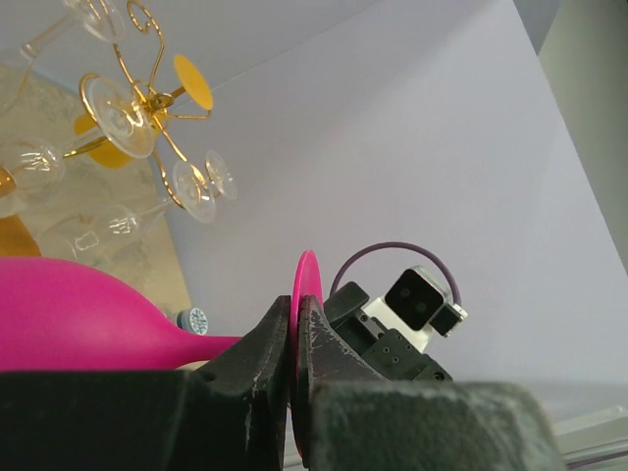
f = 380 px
Operator: Is the spot at pixel (209, 120) or the spot at pixel (501, 42) the nearer one?
Robot: spot at pixel (501, 42)
Operator: Is the spot at pixel (83, 278) or the spot at pixel (342, 336) the nearer one?
Robot: spot at pixel (83, 278)
Operator: Is the spot at pixel (329, 63) or the spot at pixel (183, 189) the nearer one?
Robot: spot at pixel (183, 189)
Operator: I want to know how far the spot at pixel (521, 87) is from the camera. Measure in millimetres. Just the number.
Robot: 809
Operator: What's the as-the-crow-flies distance from the spot at pixel (521, 87) to the spot at pixel (183, 189), in millimetres? Just the number.
Robot: 766
